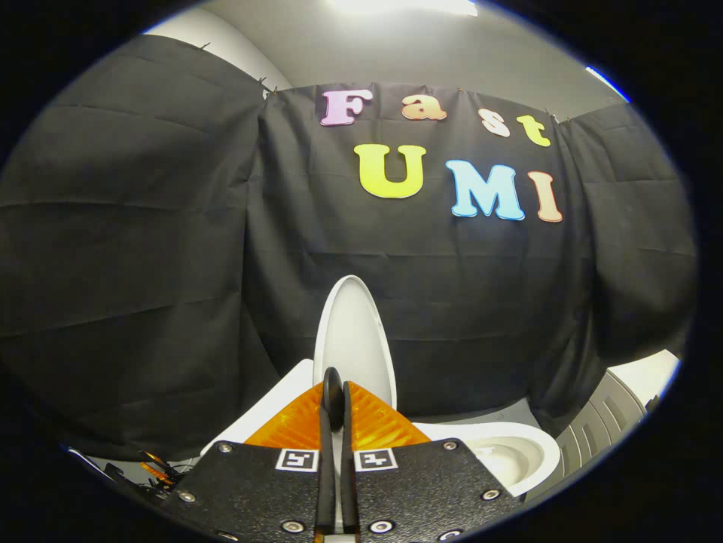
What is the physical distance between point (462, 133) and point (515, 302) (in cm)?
95.0

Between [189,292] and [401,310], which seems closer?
[189,292]

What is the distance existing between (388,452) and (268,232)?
1.025m

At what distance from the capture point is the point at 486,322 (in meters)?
0.947

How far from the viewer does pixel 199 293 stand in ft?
2.387

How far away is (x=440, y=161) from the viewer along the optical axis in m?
0.980

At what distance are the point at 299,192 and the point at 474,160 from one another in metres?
0.826

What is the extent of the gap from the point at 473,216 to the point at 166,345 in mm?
1279

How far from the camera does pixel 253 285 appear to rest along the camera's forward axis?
982 millimetres

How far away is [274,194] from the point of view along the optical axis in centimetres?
97.4

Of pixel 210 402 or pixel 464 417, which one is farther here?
pixel 464 417

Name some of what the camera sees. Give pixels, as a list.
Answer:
- ribbed white panel (594, 426)
- lid (354, 332)
- bright light (403, 6)
- bowl (516, 452)
- grey ceiling (411, 53)

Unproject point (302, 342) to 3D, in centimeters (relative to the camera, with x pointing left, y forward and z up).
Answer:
(25.8, 102.6, -35.6)

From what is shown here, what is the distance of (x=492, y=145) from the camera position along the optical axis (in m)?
0.955

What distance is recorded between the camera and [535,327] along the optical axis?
92.7 cm

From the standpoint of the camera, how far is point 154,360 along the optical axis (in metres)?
0.511

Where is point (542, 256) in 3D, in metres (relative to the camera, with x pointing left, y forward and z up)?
(-0.840, 0.917, 0.088)

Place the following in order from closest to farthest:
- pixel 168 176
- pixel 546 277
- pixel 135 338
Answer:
1. pixel 135 338
2. pixel 168 176
3. pixel 546 277
